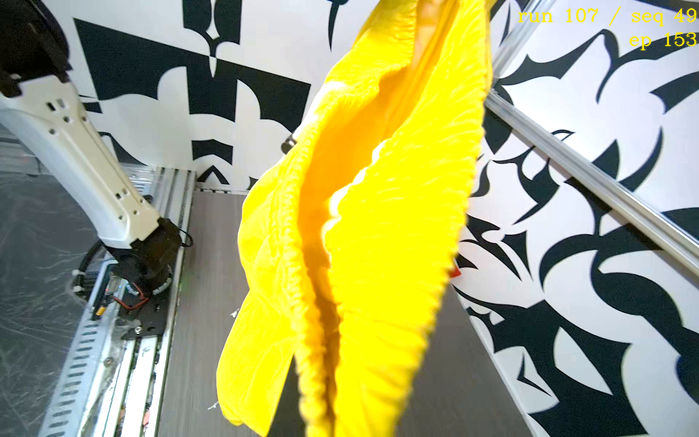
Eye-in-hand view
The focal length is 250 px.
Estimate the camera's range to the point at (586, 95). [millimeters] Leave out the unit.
497
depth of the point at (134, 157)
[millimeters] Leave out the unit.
606
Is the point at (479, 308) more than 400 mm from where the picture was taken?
yes
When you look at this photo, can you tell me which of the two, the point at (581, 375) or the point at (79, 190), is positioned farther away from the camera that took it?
point at (581, 375)
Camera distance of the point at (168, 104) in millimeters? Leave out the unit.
544
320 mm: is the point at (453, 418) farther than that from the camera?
yes
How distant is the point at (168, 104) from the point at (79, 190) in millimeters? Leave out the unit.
317
